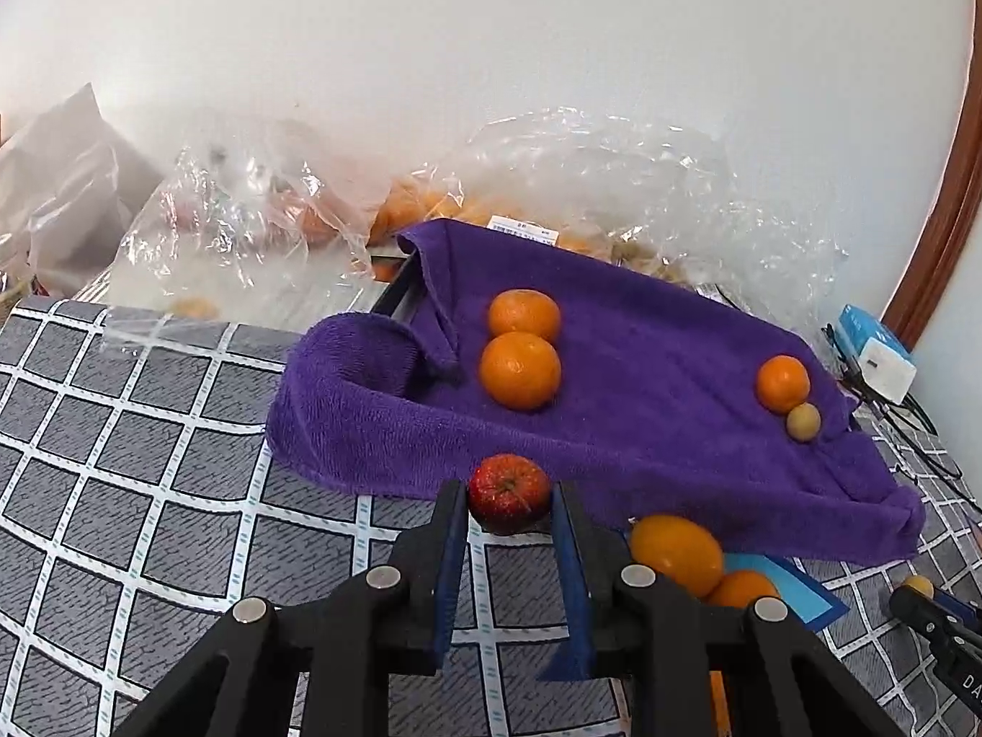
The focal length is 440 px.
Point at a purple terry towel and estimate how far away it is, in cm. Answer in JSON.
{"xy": [657, 420], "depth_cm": 23.7}
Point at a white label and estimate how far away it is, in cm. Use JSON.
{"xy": [505, 225], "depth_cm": 34.1}
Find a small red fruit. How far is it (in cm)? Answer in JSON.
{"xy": [509, 489], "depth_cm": 11.3}
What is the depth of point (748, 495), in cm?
16.3
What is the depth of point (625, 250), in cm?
38.0
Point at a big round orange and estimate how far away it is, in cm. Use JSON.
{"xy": [781, 381], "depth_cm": 26.5}
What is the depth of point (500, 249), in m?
0.310
